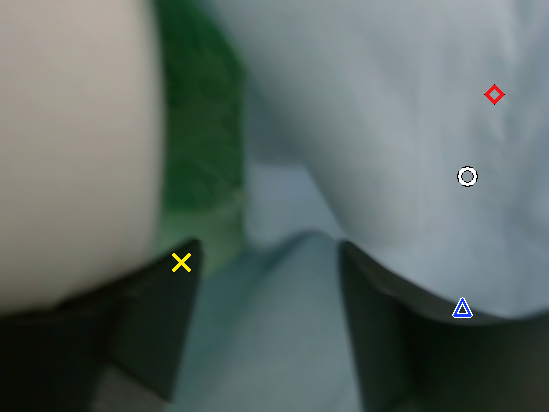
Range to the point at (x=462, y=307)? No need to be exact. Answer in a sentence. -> The depth of the point at (x=462, y=307) is 8 centimeters.
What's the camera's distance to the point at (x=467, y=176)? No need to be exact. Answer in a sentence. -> The point at (x=467, y=176) sits 18 centimeters from the camera.
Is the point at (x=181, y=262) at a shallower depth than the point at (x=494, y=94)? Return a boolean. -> True
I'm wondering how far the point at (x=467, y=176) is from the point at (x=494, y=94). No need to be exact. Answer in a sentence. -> As the crow flies, the point at (x=494, y=94) to the point at (x=467, y=176) is 4 centimeters.
